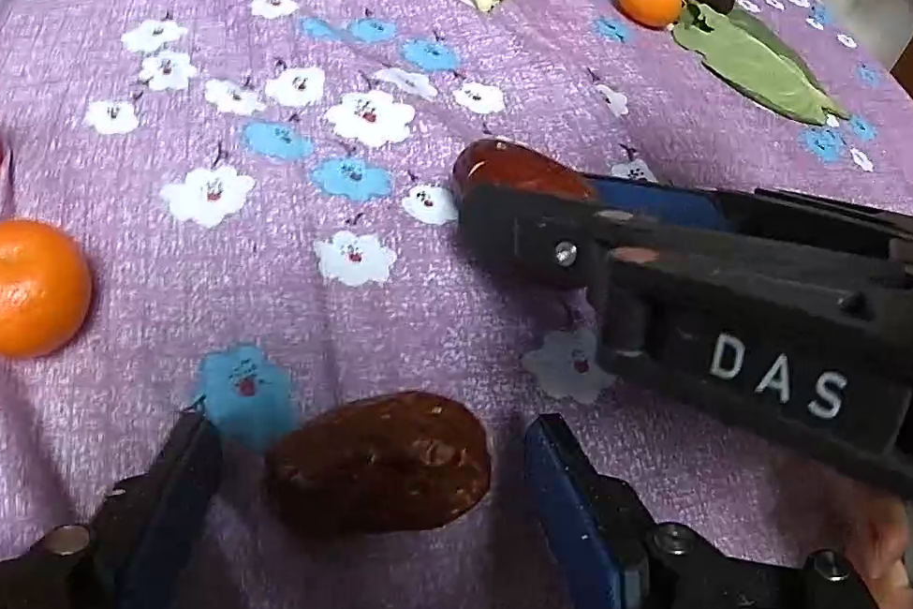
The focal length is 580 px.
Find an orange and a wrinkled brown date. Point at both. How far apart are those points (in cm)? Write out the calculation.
Orange: pixel (23, 285), depth ≈ 11.4 cm
Wrinkled brown date: pixel (398, 462), depth ≈ 10.2 cm
Offset in the image plane ≈ 9.0 cm
Depth offset = 11.4 - 10.2 = 1.2 cm
Total distance = sqrt(offset in the image plane^2 + depth offset^2) = sqrt(9.0^2 + 1.2^2) = 9.1 cm
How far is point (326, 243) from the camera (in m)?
0.16
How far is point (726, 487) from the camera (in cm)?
12.6
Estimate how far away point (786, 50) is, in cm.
28.9
